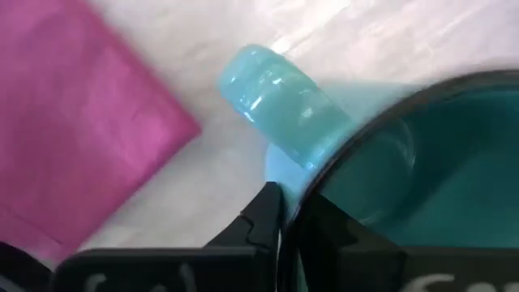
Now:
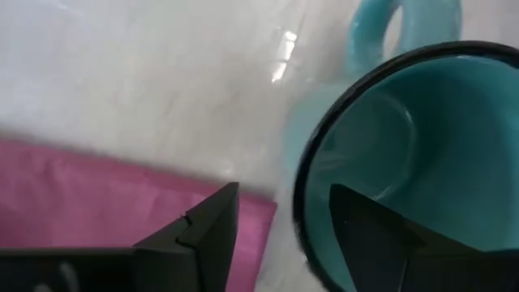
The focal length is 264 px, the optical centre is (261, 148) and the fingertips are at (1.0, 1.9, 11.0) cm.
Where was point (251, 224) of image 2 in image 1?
[156, 128]
